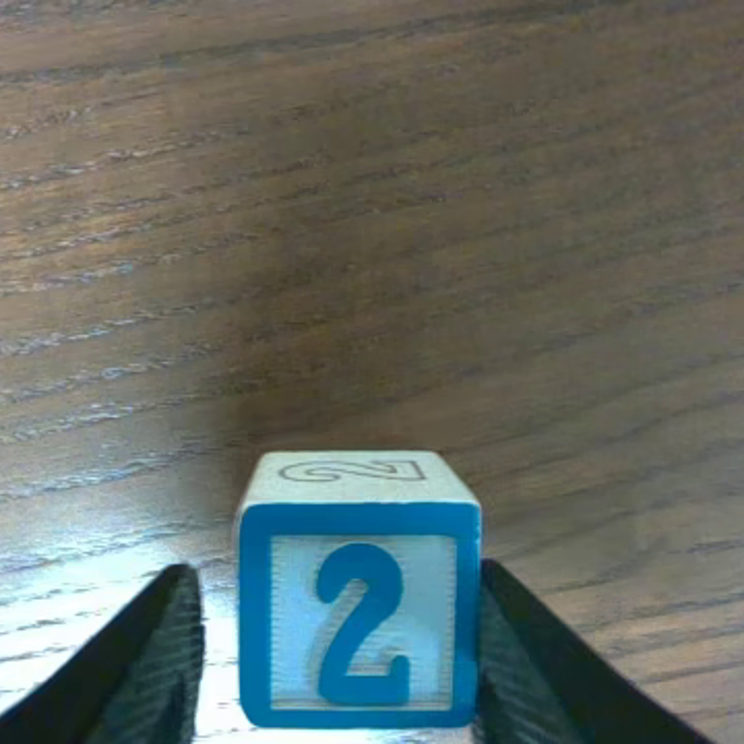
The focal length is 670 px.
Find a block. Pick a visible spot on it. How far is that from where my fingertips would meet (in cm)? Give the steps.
Where the fingertips would meet: pixel (323, 615), depth ≈ 9.5 cm
Block: pixel (360, 519), depth ≈ 8.0 cm
Forward = object depth − fingertip depth = 8.0 − 9.5 = -1.5 cm
Right of the fingertips ≈ 0.4 cm
Down from the fingertips ≈ -1.7 cm
Total distance = √(forward² + right² + down²) = √((-1.5)² + 0.4² + (-1.7)²) = 2.3 cm
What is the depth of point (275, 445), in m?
0.111
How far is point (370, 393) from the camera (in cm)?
11.1
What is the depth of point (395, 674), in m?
0.080
